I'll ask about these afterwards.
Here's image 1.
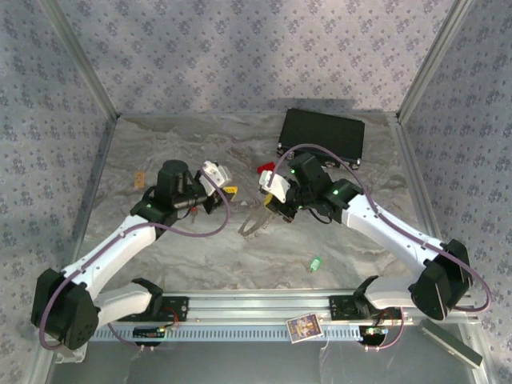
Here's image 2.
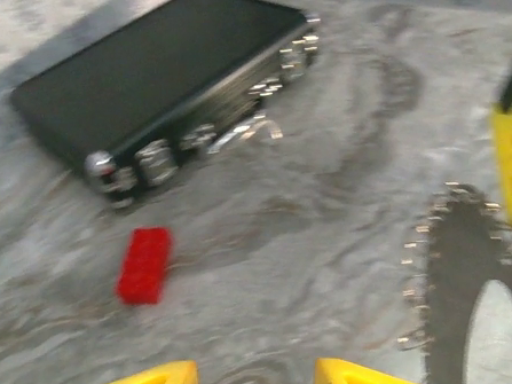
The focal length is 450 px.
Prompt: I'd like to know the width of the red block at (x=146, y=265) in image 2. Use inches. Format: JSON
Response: {"estimate_in": 1.5}

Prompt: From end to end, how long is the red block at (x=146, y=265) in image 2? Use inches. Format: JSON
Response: {"estimate_in": 2.6}

